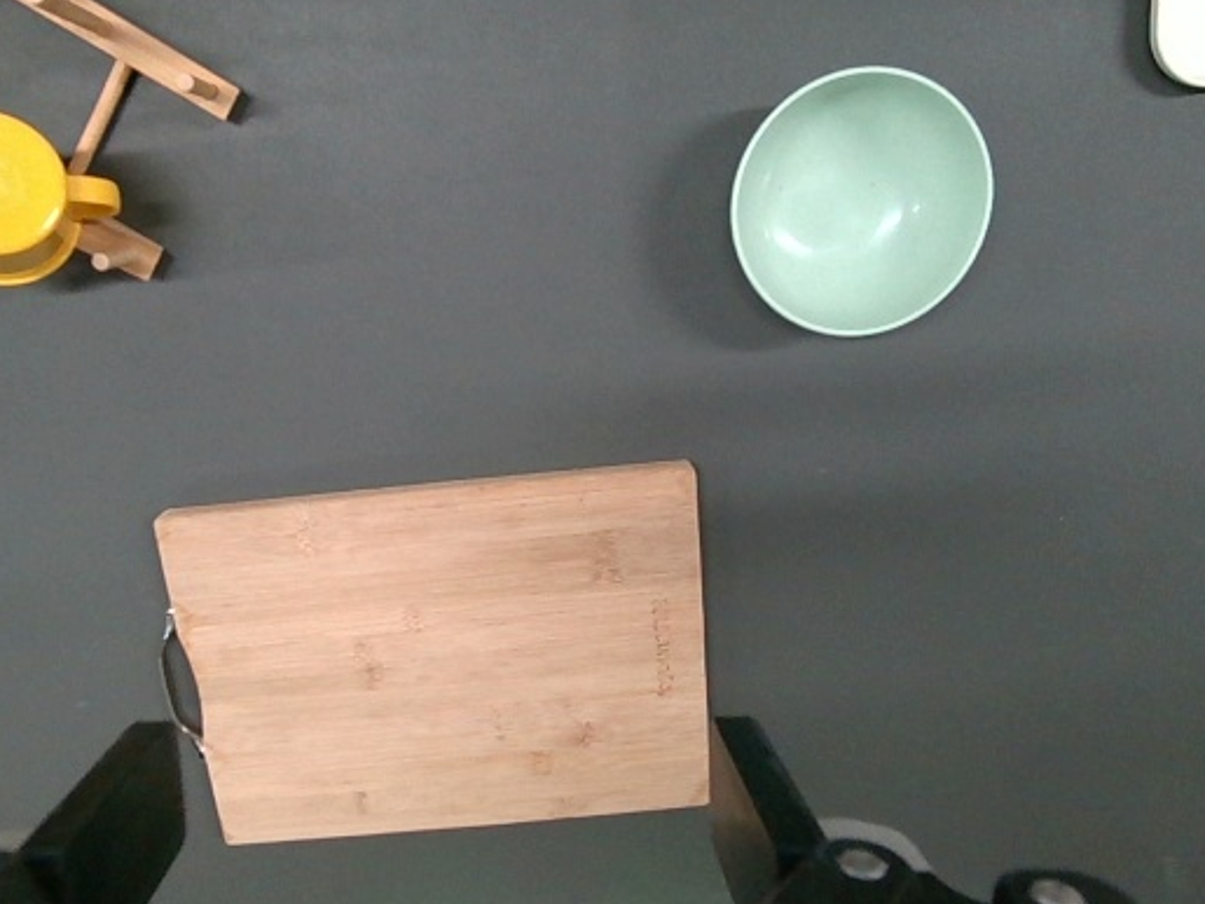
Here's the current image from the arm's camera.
How wide is the green bowl seen at (864, 179), so I know how far to open the claw? No need to be exact. 13 centimetres.
Estimate depth: the green bowl seen at (864, 179). No need to be exact. 50 centimetres.
Measure the straight-line distance from the green bowl seen at (864, 179) to the yellow cup seen at (1, 211). No need to be exact. 44 centimetres.
What is the distance between the camera and the yellow cup seen at (1, 211)? No need to be exact. 41 centimetres.
